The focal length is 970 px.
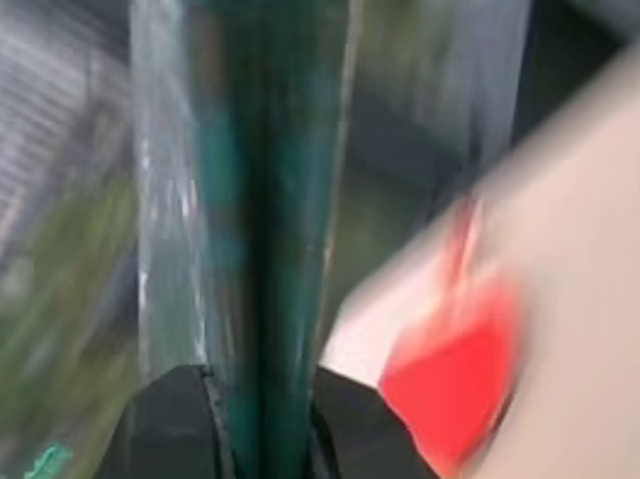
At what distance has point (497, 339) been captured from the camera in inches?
25.20

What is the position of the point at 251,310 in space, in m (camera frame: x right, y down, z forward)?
(-0.005, 0.005, 0.074)

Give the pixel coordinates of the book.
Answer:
(251, 100)

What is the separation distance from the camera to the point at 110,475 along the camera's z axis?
2.82 inches

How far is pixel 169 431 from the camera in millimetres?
75

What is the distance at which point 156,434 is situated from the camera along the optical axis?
0.245 feet

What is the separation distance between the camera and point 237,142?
0.231ft

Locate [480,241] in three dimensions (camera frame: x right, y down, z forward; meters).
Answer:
(0.116, 0.003, 0.745)

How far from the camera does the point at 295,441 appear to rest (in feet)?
0.250

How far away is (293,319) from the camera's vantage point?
7.5 centimetres

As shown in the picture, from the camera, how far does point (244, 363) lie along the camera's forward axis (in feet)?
0.245
